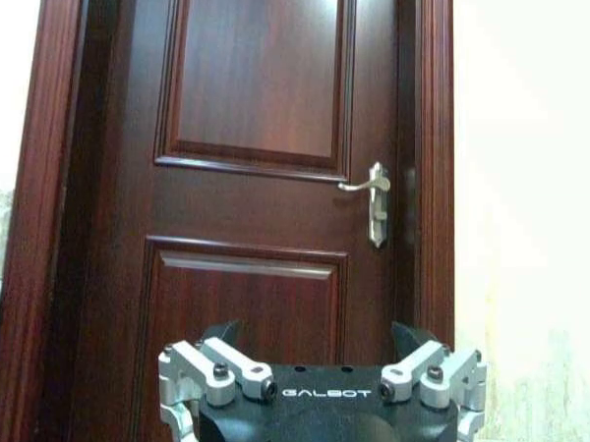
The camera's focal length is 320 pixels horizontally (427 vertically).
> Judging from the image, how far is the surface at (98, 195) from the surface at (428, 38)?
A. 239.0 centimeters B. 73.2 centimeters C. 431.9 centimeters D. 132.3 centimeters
B
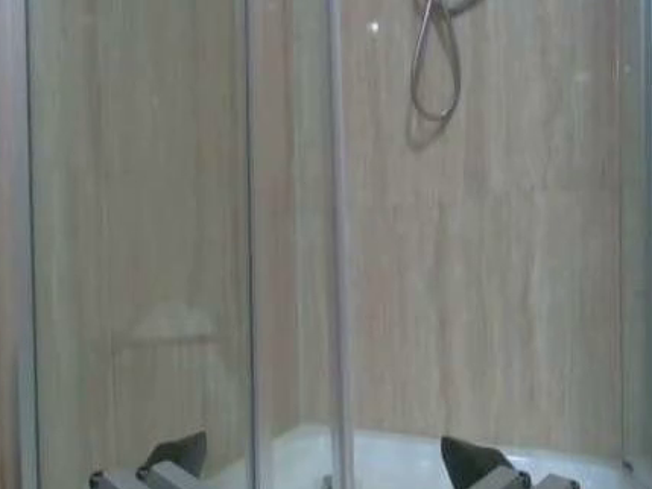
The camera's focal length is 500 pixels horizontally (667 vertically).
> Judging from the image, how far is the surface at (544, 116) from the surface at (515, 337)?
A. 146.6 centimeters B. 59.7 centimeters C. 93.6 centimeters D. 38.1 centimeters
D
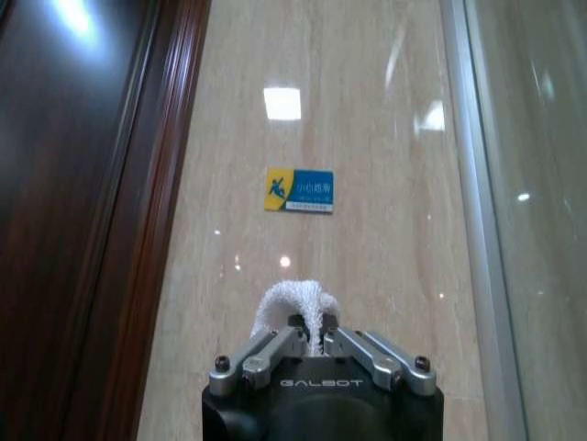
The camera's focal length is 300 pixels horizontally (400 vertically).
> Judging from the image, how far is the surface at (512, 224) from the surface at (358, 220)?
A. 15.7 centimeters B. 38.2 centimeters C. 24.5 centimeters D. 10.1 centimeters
C
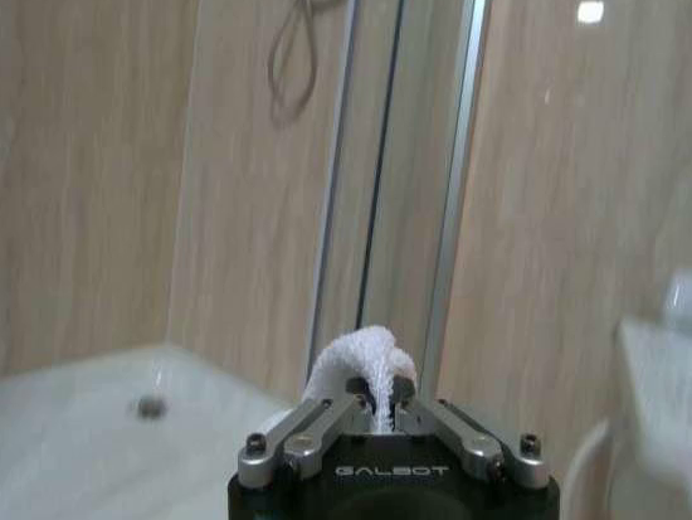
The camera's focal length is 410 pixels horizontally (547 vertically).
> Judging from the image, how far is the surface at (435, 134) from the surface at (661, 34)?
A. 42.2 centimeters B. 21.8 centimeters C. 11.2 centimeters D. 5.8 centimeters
A
